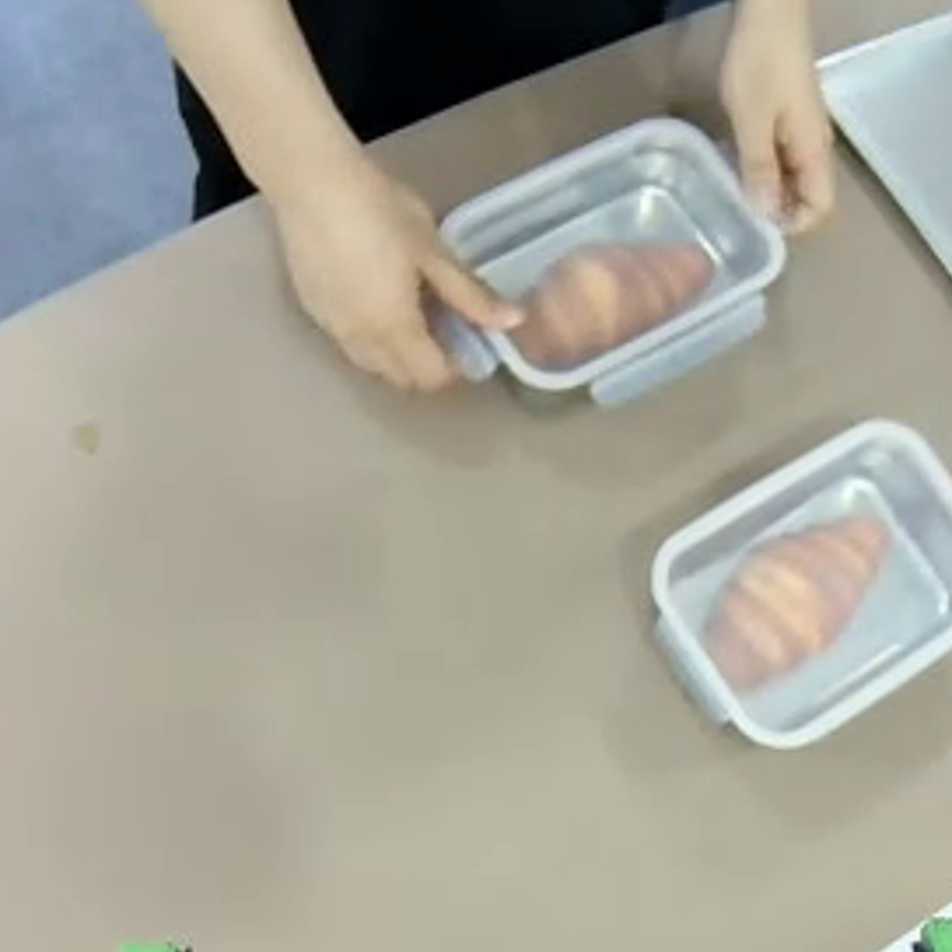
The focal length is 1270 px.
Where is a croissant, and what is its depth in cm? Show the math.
Position in the image: (792, 593)
Endpoints: (755, 550), (839, 634)
Size in the image = sqrt((839 - 755)**2 + (634 - 550)**2) = 119 px
Actual size ~ 6.7 cm
Distance = focal length * actual size / size in the image = 1270 * 6.7 / 119 = 71.5 cm
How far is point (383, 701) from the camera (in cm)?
70.2
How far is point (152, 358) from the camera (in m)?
0.74
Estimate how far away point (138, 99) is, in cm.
179.0
